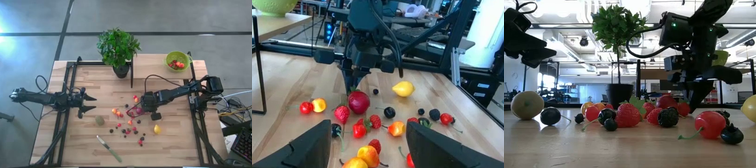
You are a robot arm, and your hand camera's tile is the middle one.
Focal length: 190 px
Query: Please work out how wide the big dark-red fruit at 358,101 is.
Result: 5.0cm.
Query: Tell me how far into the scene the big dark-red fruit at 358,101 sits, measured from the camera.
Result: 41.6cm.
